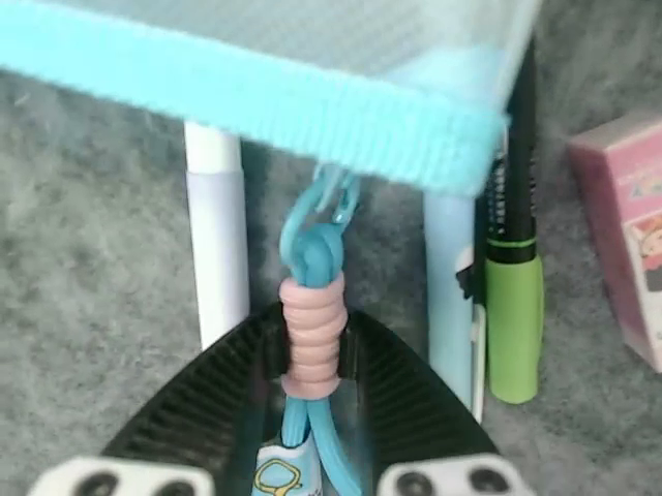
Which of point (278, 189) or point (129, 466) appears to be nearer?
point (129, 466)

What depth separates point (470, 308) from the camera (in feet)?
0.365

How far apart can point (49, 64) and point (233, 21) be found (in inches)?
1.54

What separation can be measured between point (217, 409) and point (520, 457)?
0.094m

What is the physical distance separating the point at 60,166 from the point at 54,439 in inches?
3.12

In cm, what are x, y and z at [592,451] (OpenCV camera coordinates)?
(7.3, 5.9, 13.5)

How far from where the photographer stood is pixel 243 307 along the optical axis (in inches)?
4.50

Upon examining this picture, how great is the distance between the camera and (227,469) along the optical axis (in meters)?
0.079

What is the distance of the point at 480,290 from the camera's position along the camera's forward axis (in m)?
0.114

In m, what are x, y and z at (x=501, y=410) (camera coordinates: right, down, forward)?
(0.045, 0.045, 0.131)

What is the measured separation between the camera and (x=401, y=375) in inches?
3.88

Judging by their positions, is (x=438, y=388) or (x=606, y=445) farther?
(x=606, y=445)

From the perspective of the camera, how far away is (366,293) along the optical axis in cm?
11.8

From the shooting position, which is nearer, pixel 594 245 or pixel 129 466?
pixel 129 466

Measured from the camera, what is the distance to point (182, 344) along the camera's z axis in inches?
4.79

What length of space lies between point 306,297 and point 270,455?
0.165ft

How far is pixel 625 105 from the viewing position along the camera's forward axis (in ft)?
0.340

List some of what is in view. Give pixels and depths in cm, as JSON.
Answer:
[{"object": "pouch", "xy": [258, 78], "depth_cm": 5.9}, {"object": "pale blue pen", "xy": [451, 300], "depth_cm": 10.9}, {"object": "white pen", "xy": [214, 237], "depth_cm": 10.4}, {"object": "pink eraser box", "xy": [631, 226], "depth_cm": 9.8}, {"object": "green marker", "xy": [513, 320], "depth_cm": 10.9}]
